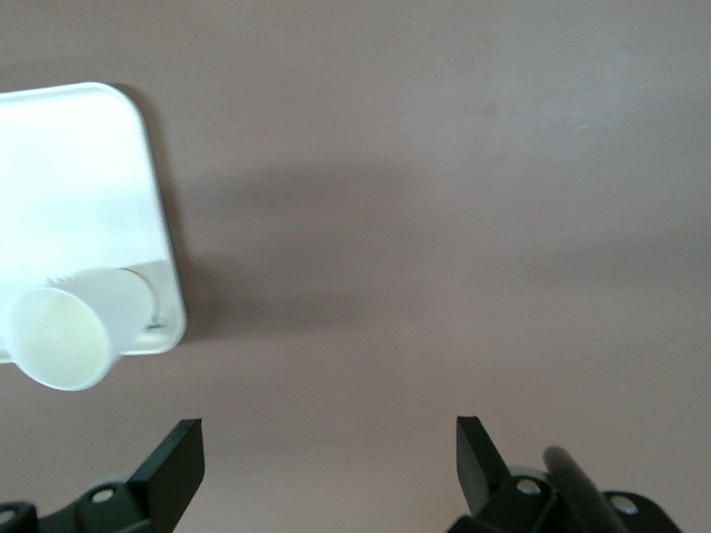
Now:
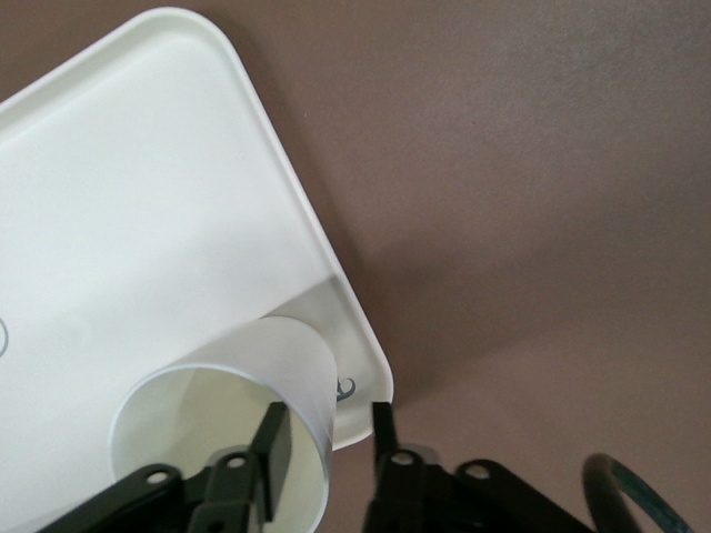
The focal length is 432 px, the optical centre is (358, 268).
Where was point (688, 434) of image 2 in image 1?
[340, 403]
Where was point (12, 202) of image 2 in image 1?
out of view
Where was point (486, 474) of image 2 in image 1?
on the gripper
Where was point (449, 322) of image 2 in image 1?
[230, 304]
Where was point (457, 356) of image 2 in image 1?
[230, 324]
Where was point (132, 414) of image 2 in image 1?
[26, 301]
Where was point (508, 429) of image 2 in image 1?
[248, 372]
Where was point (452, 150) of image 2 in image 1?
[254, 214]
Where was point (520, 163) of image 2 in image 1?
[287, 234]
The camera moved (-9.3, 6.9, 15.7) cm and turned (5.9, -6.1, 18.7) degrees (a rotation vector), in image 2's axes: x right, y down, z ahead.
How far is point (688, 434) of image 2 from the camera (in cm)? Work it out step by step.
Match in image 1: (340, 403)
Lens distortion: small
With the camera's turn undone = (340, 403) rotated by (-5.9, 6.1, -18.7) degrees = (439, 445)
Parallax in x = 439 - 688 = -249 px
Pixels from centre = 439 - 358 = 81 px
Depth = (focal length * move right - pixels from centre * move ahead) / parallax = (432 * (-9.3) - 81 * 15.7) / (-249) = (-4017.6 - 1271.7) / (-249) = -5289.3 / (-249) = 21.2 cm
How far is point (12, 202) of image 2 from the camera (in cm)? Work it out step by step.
Match in image 1: out of view, so can't triangulate
Estimated depth ~ 21.7 cm
